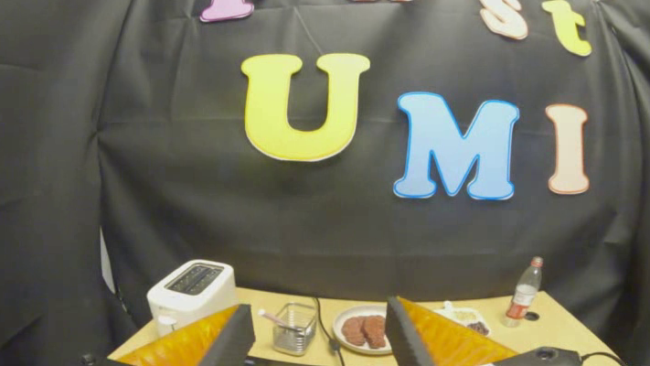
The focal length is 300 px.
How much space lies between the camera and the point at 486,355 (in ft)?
0.270

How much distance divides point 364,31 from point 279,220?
60.8 cm

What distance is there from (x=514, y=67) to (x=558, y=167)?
0.335m

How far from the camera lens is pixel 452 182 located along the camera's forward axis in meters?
0.690

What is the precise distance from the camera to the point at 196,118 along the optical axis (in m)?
0.720

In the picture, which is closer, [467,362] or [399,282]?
[467,362]

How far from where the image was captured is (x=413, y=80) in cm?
66.9

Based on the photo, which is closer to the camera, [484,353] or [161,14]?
[484,353]

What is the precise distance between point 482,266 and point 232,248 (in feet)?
2.366

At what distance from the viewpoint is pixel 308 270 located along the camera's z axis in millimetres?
785

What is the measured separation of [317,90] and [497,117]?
1.550ft

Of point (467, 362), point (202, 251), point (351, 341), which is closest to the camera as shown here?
point (467, 362)

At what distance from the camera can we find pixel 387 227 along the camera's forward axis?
28.63 inches

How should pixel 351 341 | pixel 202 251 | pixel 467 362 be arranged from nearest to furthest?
1. pixel 467 362
2. pixel 351 341
3. pixel 202 251

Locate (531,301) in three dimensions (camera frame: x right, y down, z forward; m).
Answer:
(0.521, 0.339, 0.539)

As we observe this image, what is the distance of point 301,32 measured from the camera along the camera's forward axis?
26.45 inches

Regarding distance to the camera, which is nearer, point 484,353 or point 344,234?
point 484,353

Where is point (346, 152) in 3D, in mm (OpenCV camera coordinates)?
(53, -83, 697)

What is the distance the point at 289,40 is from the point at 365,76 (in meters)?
0.229

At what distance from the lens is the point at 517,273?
692 mm

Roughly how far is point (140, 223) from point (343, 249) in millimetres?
657

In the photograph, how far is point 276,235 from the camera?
767mm

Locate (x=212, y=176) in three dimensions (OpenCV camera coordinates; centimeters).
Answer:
(-30.3, -2.0, 74.6)
